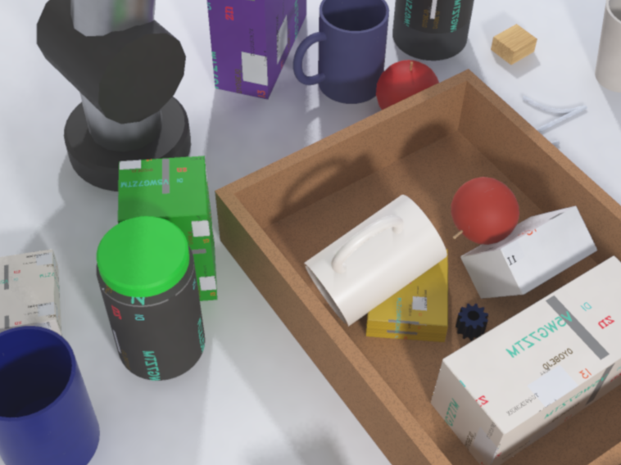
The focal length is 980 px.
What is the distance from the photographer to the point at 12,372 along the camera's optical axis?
2.607 feet

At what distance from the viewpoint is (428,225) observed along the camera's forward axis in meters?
0.85

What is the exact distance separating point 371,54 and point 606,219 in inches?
11.82

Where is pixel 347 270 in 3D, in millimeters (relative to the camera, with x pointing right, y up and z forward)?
(32, -33, 843)

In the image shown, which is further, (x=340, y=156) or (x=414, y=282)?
(x=340, y=156)

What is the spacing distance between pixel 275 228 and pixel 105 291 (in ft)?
0.78

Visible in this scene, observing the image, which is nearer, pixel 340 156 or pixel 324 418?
pixel 324 418

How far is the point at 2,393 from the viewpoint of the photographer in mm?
800

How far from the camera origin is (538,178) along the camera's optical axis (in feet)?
3.14

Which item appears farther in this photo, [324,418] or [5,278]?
[5,278]

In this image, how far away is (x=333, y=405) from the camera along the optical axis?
845 mm

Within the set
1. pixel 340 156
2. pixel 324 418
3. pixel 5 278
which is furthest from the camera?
pixel 340 156

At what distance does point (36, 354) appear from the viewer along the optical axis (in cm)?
78.8

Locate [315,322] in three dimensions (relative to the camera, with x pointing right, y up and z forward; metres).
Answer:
(0.004, -0.076, 0.818)

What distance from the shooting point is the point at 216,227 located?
38.02 inches

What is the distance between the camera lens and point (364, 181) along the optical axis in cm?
100.0

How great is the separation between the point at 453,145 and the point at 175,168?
330 millimetres

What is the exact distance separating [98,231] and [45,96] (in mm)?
207

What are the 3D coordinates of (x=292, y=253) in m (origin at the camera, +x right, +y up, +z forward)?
(-0.018, -0.020, 0.943)

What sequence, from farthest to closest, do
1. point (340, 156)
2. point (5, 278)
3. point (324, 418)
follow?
1. point (340, 156)
2. point (5, 278)
3. point (324, 418)

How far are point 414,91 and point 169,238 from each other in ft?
1.16

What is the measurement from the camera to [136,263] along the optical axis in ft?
2.49

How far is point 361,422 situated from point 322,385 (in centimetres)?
5.1
